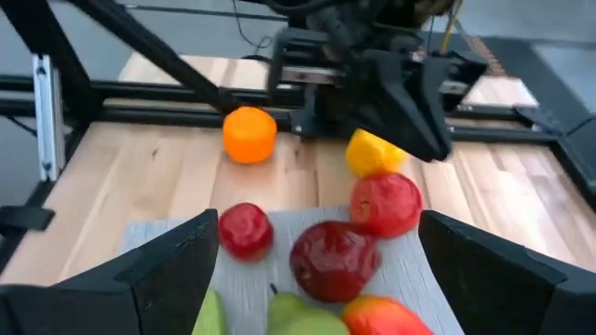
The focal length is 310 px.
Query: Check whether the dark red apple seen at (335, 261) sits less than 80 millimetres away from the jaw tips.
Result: No
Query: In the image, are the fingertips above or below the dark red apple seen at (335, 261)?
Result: Above
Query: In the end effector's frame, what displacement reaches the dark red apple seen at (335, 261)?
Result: 25 millimetres to the right, 123 millimetres down, 138 millimetres forward
